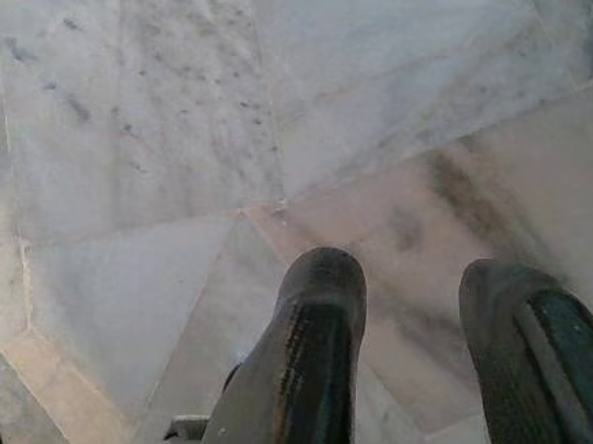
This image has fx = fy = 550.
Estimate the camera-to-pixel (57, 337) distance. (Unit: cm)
65.1 centimeters
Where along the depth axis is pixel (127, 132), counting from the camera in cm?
68.3 centimeters
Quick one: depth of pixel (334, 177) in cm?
66.9 centimeters
